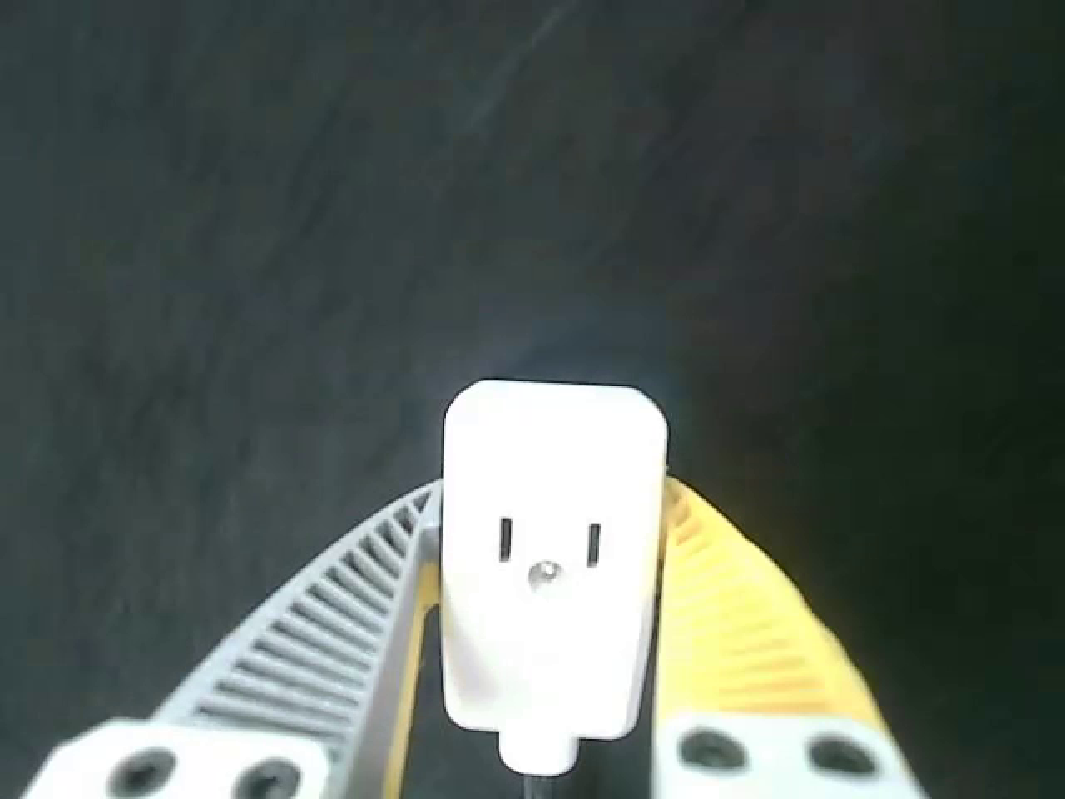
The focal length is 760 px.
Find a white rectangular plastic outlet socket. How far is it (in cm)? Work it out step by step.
Pixel: (553, 585)
Opposite edges: (442, 575), (656, 584)
Size in the image = sqrt((656 - 442)^2 + (584 - 575)^2) = 214 px
Real size: about 3.0 cm
Depth = focal length * real size / size in the image = 760 * 3.0 / 214 = 10.7 cm
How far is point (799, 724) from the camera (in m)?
0.077
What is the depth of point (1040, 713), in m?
0.120
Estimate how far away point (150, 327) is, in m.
0.129
